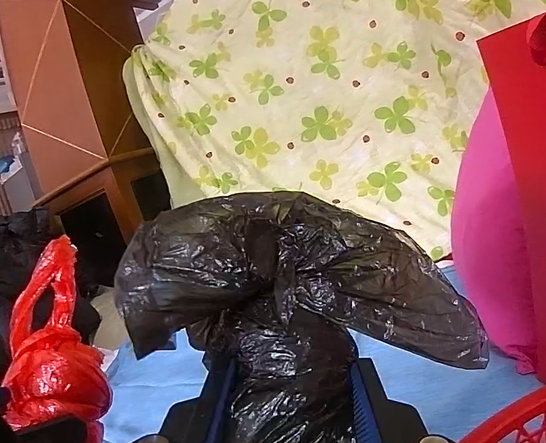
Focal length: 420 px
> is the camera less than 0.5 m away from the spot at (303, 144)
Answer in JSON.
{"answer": false}
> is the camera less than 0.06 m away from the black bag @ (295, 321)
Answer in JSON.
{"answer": false}
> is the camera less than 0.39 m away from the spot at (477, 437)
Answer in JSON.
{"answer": true}
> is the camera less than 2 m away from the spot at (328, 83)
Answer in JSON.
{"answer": true}
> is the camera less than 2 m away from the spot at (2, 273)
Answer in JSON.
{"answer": true}
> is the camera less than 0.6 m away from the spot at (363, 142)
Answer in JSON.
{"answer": false}
